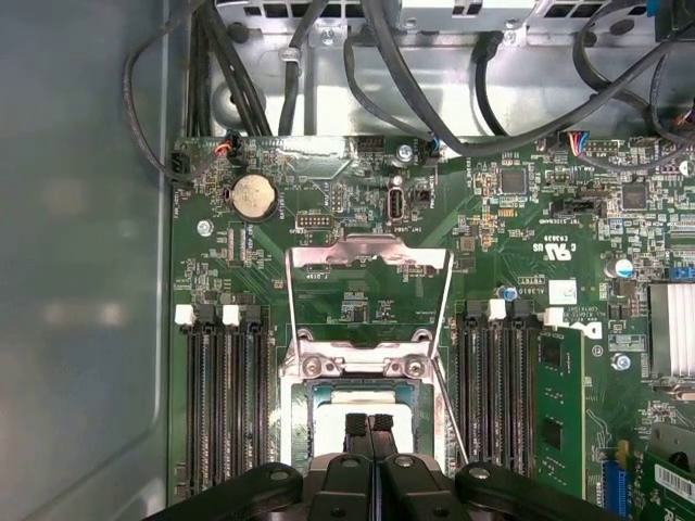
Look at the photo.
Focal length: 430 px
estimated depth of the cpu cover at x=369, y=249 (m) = 0.201
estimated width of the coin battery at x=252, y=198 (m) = 0.023
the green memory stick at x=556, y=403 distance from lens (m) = 0.179
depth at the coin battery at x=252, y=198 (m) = 0.198
